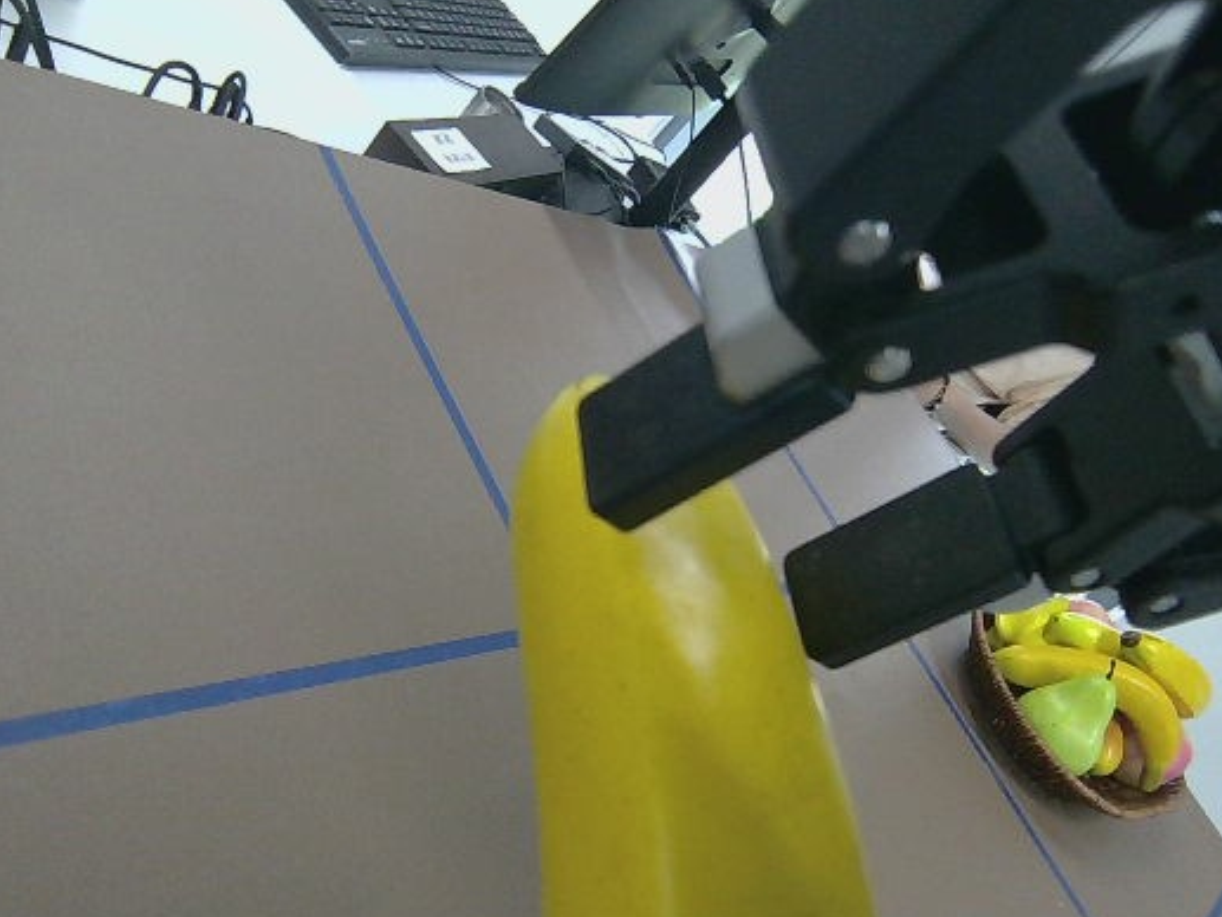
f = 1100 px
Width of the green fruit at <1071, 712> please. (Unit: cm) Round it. 8 cm
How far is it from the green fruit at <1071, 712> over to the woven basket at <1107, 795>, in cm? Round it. 11 cm
